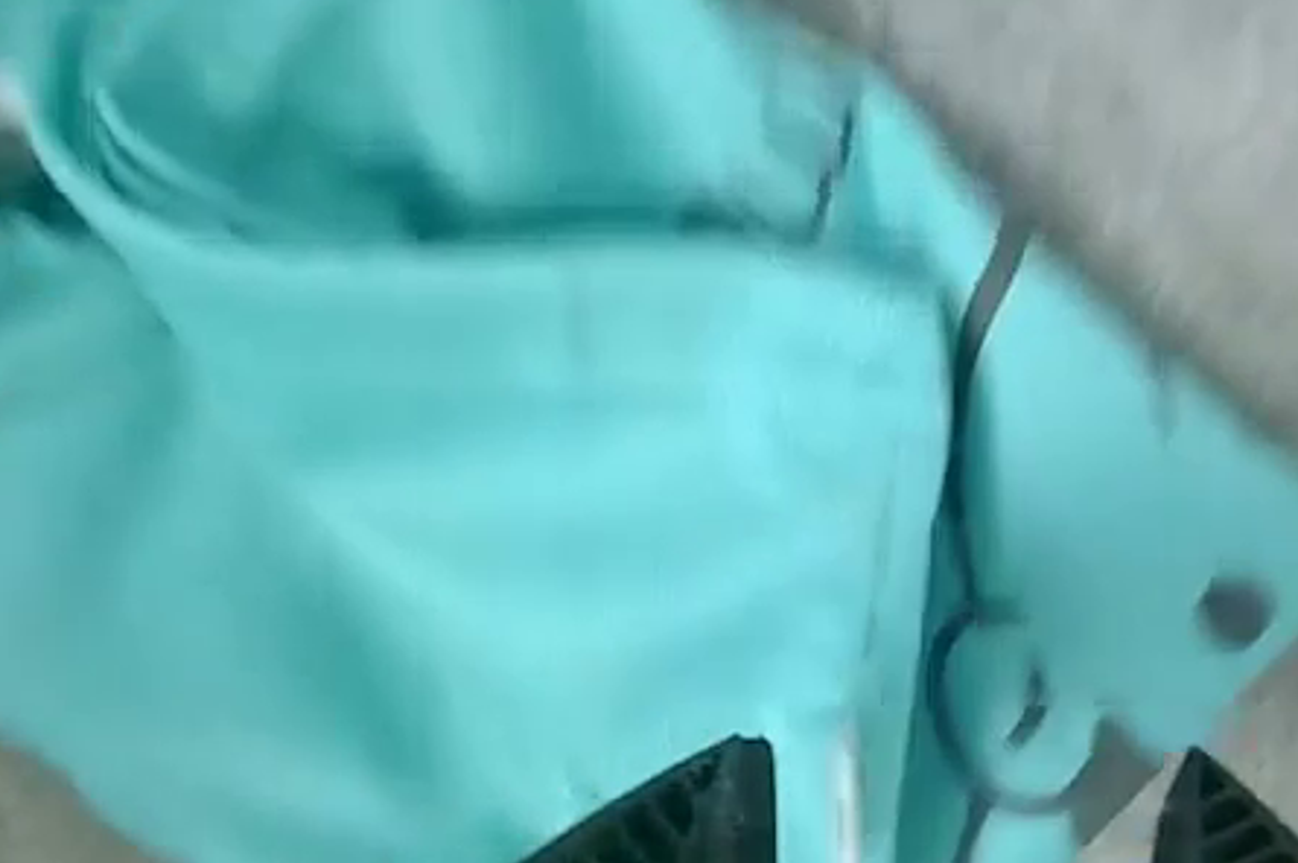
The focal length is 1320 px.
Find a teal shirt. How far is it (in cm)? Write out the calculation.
Position in the image: (491, 479)
Opposite edges: (138, 837), (789, 21)
Size in pixels = sqrt((789 - 138)^2 + (837 - 21)^2) = 1044 px
Actual size ≈ 13.4 cm
Distance from the camera = focal length * actual size / size in pixels = 1320 * 13.4 / 1044 = 16.9 cm
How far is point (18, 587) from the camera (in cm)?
16.4
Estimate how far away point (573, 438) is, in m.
0.15
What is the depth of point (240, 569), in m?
0.16
